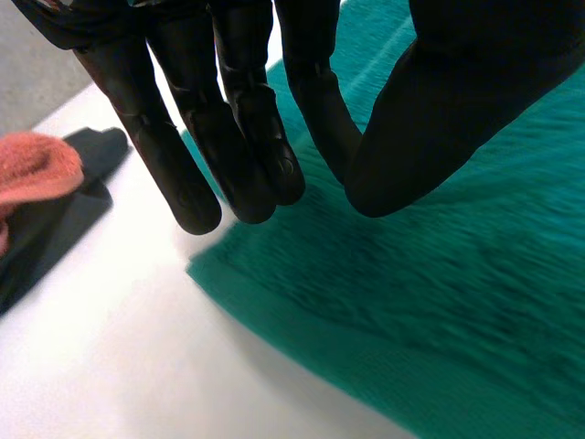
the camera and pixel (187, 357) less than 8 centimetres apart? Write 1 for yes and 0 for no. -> 0
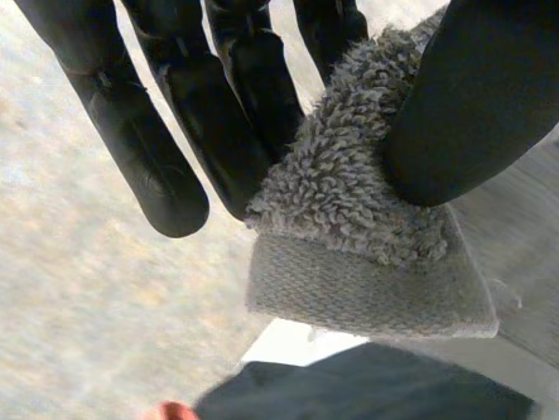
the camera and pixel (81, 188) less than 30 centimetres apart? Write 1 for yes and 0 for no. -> 0
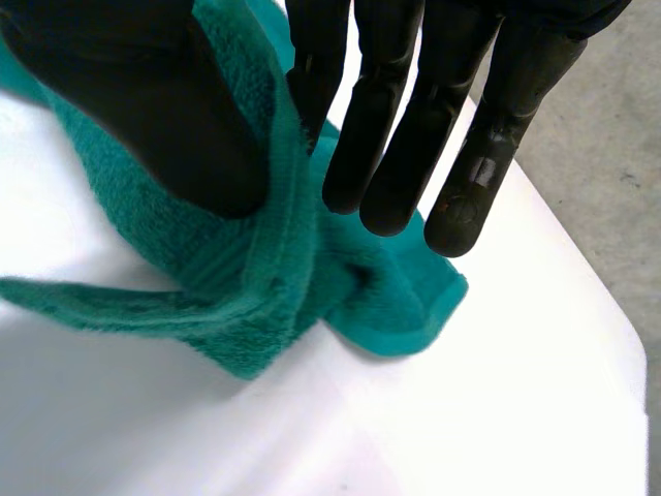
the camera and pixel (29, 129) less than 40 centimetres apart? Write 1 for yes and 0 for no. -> 1
